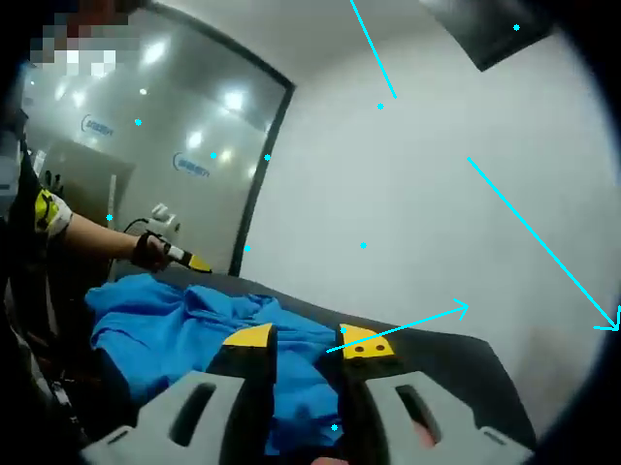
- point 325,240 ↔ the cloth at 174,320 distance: 66 cm.
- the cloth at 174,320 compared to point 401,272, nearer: The cloth at 174,320.
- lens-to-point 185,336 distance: 20 cm.
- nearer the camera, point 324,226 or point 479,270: Point 479,270.
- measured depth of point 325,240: 83 cm.
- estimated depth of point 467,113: 51 cm.
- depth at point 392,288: 60 cm.
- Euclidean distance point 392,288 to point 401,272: 6 cm.
